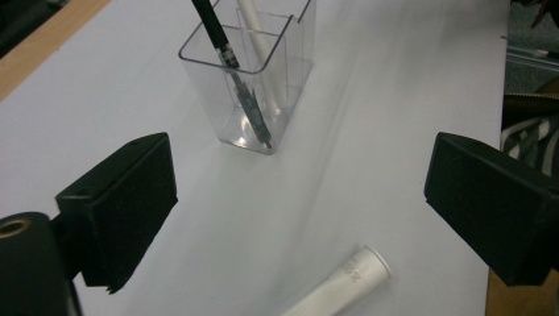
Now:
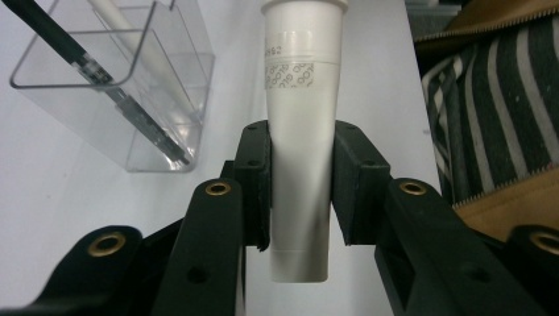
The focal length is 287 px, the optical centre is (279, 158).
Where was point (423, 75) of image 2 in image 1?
[504, 128]
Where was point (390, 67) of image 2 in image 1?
[472, 113]
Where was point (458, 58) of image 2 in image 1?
[546, 121]
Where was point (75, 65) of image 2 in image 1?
[218, 50]
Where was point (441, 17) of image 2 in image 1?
[544, 71]
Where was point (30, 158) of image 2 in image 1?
[150, 109]
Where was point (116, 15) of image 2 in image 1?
[254, 17]
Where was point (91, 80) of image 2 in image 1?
[225, 64]
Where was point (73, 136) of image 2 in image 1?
[184, 101]
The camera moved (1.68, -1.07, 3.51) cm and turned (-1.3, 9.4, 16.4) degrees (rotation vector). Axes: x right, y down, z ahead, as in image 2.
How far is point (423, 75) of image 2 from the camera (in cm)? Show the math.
Same point in image 1: (504, 128)
Lens distortion: small
With the camera's turn undone = (504, 128) rotated by (1.3, -9.4, -16.4) degrees = (421, 75)
Parallax in x = 421 - 423 = -2 px, too small to triangulate
Depth ≈ 32.4 cm
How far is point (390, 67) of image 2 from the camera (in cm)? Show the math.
Same point in image 1: (472, 113)
Lens distortion: small
With the camera's turn undone = (472, 113) rotated by (1.3, -9.4, -16.4) degrees = (392, 68)
Parallax in x = 392 - 390 = 2 px, too small to triangulate
Depth ≈ 25.6 cm
